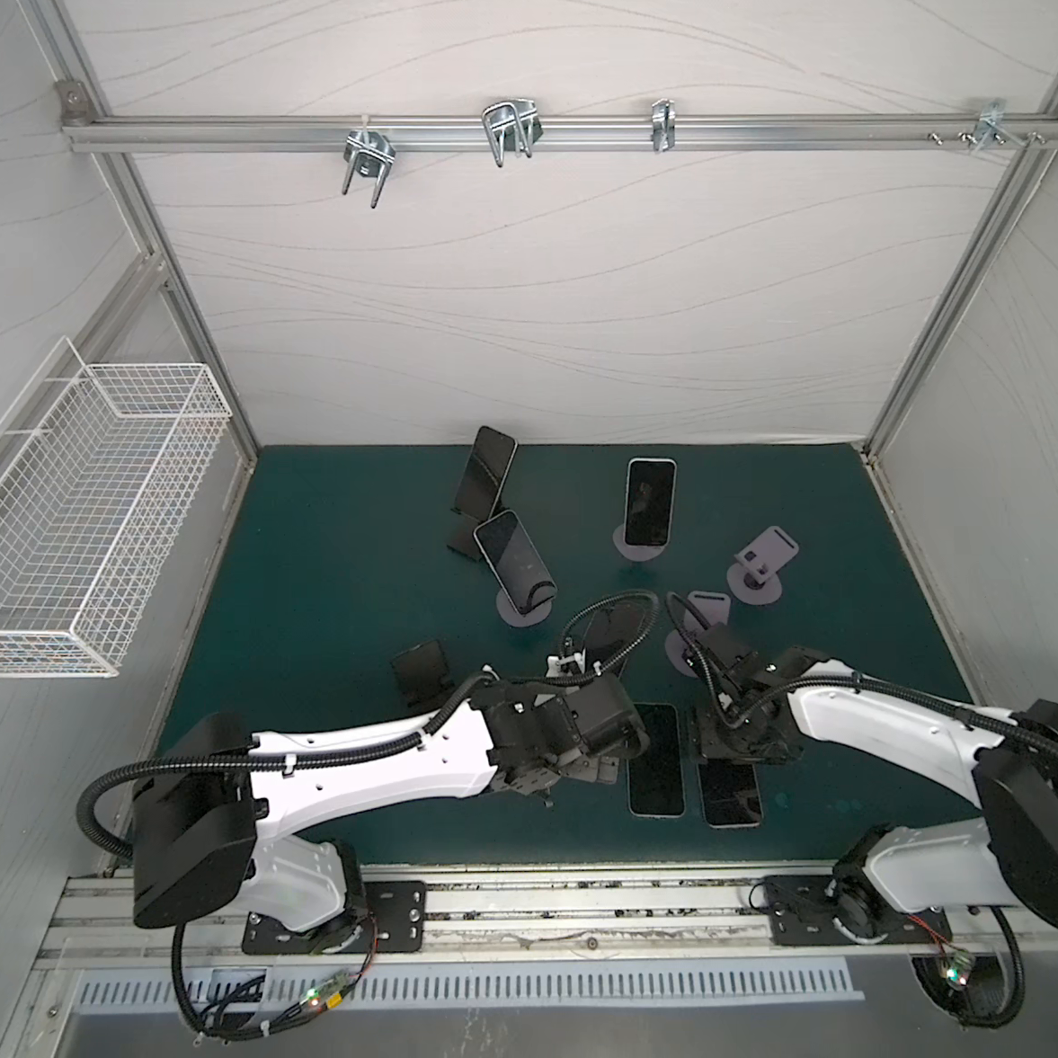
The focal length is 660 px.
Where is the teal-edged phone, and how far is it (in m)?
(654, 791), 0.873 m
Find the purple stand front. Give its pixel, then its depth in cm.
(755, 578), 99.6 cm
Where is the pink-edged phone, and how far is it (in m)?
(600, 630), 0.990 m
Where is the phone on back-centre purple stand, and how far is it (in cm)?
(503, 538), 94.9 cm
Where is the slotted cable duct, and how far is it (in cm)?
(818, 976), 72.2 cm
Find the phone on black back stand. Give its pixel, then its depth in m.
(471, 499), 1.060 m
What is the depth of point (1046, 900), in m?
0.46
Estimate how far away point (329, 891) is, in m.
0.61
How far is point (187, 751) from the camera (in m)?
0.45
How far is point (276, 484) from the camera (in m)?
1.23
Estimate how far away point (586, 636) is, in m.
0.98
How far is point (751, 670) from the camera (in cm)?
71.3
